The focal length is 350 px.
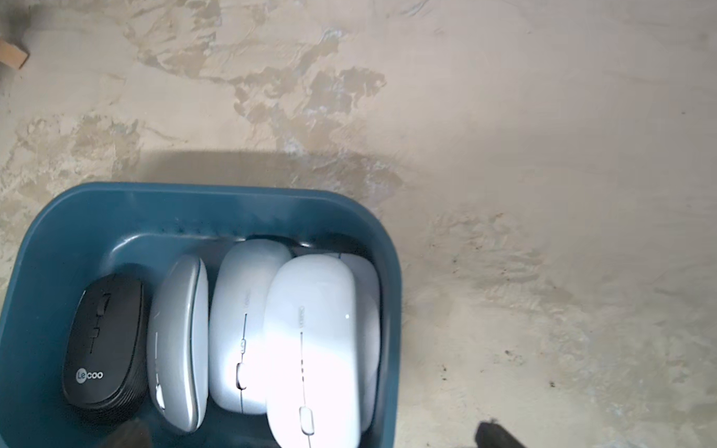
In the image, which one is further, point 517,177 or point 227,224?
point 517,177

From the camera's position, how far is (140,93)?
0.312 meters

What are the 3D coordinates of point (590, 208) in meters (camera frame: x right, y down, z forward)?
(0.153, -0.008, 0.263)

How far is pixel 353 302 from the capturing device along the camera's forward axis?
7.84 inches

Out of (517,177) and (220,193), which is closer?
(220,193)

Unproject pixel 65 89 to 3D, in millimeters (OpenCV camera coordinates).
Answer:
(-290, -124, 319)

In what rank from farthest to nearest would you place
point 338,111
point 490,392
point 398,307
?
point 338,111 → point 490,392 → point 398,307

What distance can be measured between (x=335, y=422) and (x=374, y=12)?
0.986 feet

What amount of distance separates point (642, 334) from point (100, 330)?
1.165 ft

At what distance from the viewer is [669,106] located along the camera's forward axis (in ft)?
0.920

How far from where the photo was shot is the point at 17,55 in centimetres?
32.3

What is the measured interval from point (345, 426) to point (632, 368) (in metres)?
0.180

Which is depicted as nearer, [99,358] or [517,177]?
[99,358]

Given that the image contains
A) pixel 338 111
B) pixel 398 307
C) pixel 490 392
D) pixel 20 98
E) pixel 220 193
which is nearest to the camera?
pixel 398 307

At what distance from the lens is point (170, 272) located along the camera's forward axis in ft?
0.770

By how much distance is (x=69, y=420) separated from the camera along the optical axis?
217 millimetres

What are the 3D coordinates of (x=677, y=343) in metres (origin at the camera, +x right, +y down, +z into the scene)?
(0.190, 0.069, 0.238)

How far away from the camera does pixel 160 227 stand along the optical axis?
0.856 feet

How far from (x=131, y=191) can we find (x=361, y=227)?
150 mm

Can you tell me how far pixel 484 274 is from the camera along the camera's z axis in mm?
254

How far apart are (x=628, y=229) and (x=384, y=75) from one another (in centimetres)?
19.8

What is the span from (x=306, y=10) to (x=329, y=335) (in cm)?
27.2

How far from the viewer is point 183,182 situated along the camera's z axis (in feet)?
0.936
